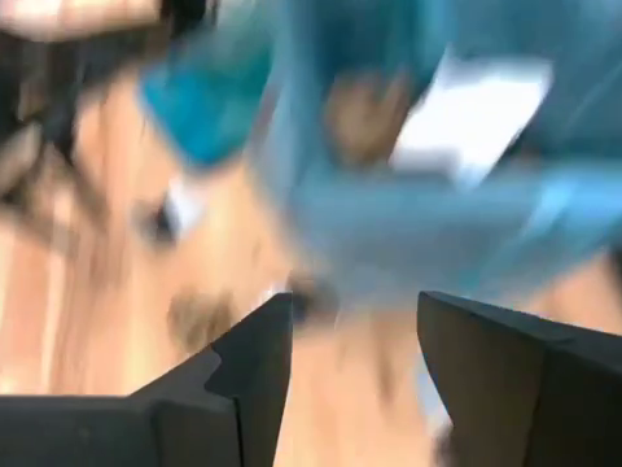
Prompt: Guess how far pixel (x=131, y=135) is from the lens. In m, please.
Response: Its depth is about 0.487 meters.

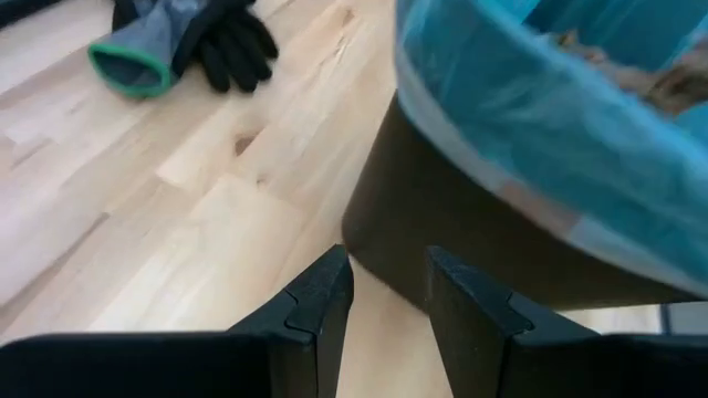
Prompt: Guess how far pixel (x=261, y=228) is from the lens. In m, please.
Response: Its depth is about 0.305 meters.

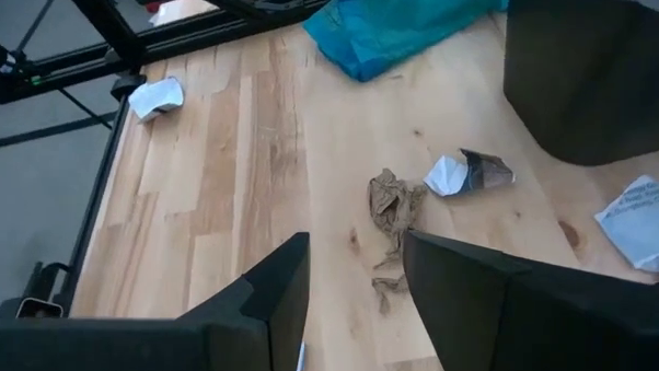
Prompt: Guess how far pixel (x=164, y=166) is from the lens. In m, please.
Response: Its depth is about 0.459 meters.

